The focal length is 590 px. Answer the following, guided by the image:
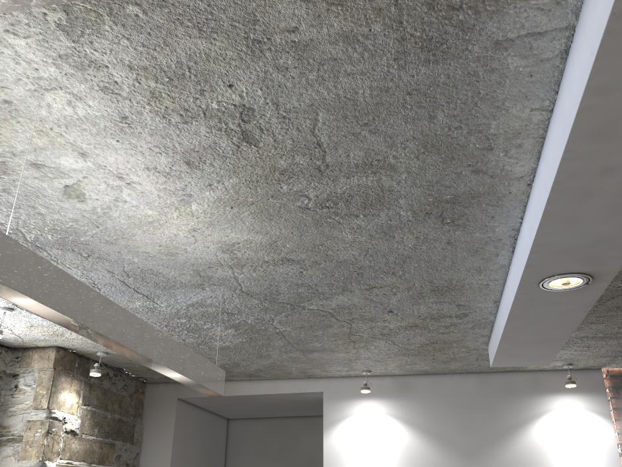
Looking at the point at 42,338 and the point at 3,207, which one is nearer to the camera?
the point at 3,207

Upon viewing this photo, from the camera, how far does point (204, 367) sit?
2.50m

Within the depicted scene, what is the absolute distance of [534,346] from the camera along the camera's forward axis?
3368mm

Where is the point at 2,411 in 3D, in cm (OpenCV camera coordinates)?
(-205, 118, 390)

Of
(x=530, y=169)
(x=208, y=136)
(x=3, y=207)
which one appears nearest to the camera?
(x=208, y=136)

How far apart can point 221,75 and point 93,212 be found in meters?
0.96

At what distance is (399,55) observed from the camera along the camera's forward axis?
1401 millimetres

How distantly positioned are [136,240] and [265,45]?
4.19 ft

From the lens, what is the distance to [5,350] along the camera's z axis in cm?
401

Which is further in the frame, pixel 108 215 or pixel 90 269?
pixel 90 269

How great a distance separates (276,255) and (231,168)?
0.73 m

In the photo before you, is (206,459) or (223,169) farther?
(206,459)

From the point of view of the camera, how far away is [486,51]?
1.39 m

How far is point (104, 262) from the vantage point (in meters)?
2.62

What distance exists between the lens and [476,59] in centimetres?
141

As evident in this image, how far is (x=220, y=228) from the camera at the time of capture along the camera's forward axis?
2.29 m

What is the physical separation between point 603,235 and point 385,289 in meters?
1.14

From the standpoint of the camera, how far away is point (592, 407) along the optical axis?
444cm

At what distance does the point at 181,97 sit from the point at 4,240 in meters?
0.56

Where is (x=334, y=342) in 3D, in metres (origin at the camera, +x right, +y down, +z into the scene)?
(0.15, 0.71, 3.87)

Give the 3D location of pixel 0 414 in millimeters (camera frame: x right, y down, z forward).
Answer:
(-2053, 1196, 3886)

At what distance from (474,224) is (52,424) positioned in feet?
10.2

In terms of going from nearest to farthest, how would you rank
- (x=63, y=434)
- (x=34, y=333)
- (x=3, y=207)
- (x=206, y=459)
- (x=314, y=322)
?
1. (x=3, y=207)
2. (x=314, y=322)
3. (x=34, y=333)
4. (x=63, y=434)
5. (x=206, y=459)
